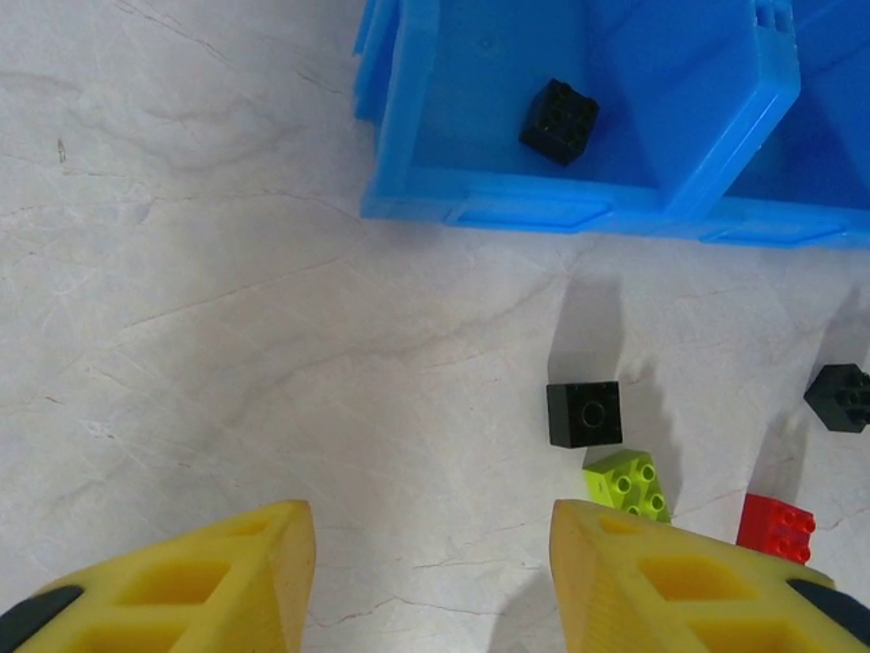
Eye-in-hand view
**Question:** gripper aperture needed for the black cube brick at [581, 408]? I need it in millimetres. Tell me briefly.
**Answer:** Probably around 35mm.

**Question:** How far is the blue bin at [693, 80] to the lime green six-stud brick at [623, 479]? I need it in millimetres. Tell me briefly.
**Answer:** Looks like 194mm.

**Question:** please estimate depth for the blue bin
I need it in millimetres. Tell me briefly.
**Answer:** That's 238mm.

